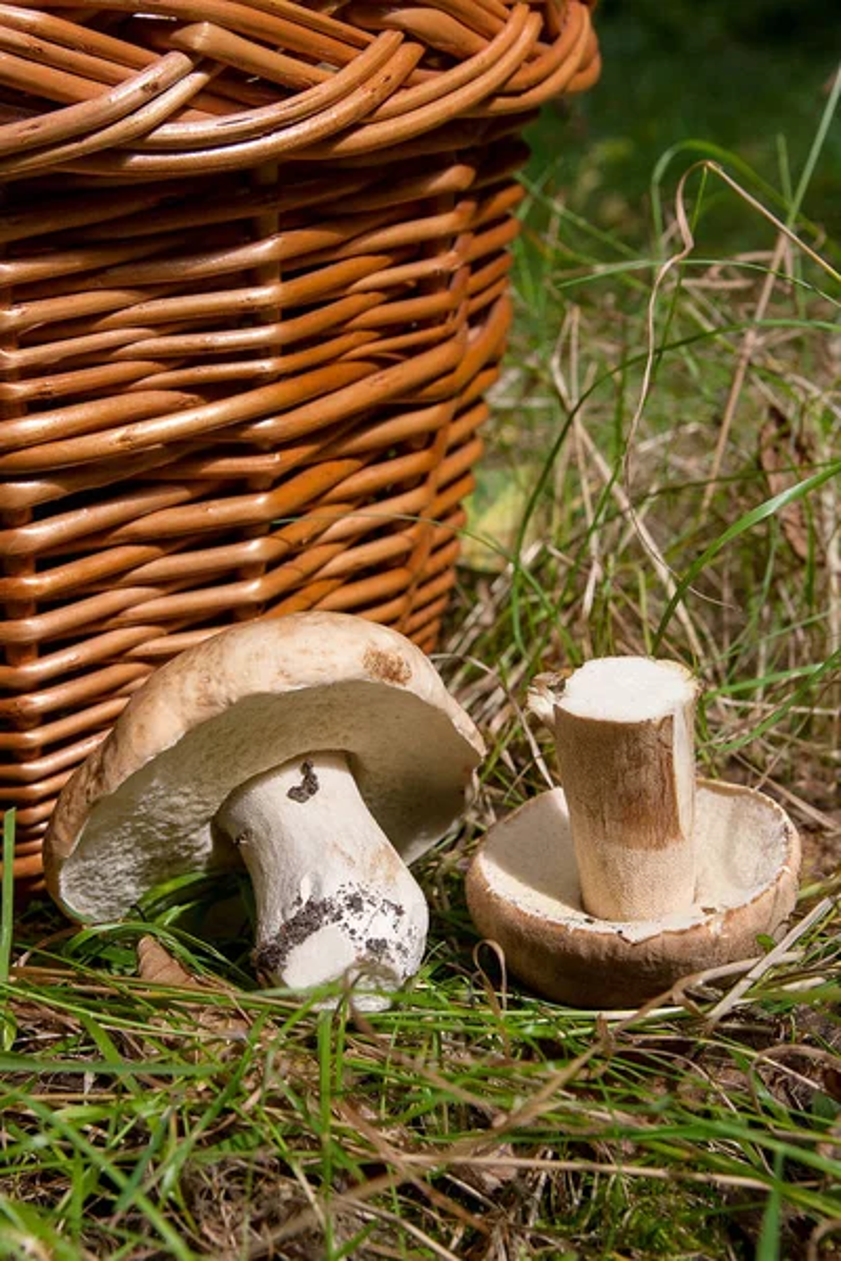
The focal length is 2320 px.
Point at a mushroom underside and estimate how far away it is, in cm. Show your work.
Pixel: (247, 749)
Edges: (53, 862), (453, 728)
Apparent size = √((453 − 53)² + (862 − 728)²) = 422 px
Real size ≈ 12.1 cm
Distance from the camera = focal length × real size / apparent size = 2320 × 12.1 / 422 = 66.5 cm
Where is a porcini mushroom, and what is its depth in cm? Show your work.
Pixel: (276, 791)
Edges: (49, 829), (478, 761)
Apparent size = √((478 − 49)² + (829 − 761)²) = 434 px
Real size ≈ 12.3 cm
Distance from the camera = focal length × real size / apparent size = 2320 × 12.3 / 434 = 65.8 cm
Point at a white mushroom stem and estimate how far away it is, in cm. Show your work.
Pixel: (324, 877)
Edges: (270, 772), (383, 988)
Apparent size = √((383 − 270)² + (988 − 772)²) = 244 px
Real size ≈ 6.9 cm
Distance from the camera = focal length × real size / apparent size = 2320 × 6.9 / 244 = 65.6 cm
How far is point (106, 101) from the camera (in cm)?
58.8
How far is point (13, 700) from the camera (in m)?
0.67
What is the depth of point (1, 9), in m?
0.58
